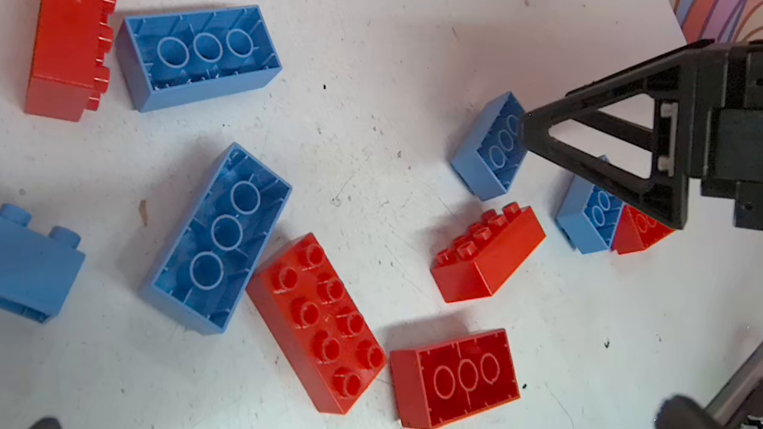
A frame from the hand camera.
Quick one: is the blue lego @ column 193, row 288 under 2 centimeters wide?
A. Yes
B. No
B.
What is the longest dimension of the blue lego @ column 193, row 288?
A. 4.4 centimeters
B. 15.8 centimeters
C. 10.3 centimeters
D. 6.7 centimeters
D.
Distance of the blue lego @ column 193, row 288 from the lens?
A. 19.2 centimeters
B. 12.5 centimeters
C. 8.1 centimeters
A.
